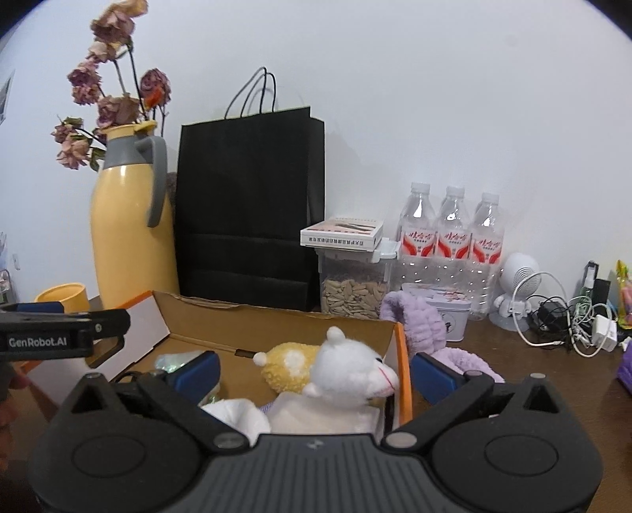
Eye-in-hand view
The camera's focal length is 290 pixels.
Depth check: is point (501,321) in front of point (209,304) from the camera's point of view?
No.
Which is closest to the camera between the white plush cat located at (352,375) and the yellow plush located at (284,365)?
white plush cat
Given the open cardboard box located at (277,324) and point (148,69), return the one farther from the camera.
point (148,69)
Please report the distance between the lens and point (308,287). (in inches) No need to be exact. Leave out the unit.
18
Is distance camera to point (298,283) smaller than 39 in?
Yes.
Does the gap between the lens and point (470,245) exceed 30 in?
No.
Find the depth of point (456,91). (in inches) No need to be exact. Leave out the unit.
16
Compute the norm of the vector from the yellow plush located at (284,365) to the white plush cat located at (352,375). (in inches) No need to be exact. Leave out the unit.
3
